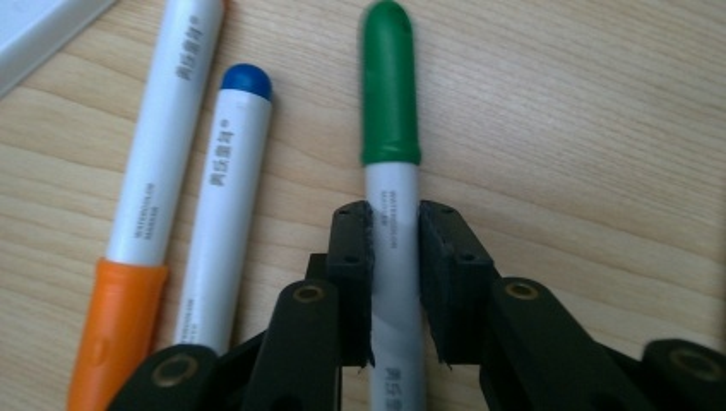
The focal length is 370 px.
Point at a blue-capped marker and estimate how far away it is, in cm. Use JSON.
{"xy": [226, 201], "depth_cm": 10.0}
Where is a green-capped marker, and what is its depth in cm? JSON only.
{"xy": [391, 95], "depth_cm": 8.9}
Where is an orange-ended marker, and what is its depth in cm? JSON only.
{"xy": [158, 154], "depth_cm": 10.3}
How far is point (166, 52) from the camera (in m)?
0.10
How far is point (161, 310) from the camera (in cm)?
11.2
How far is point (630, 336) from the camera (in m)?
0.11
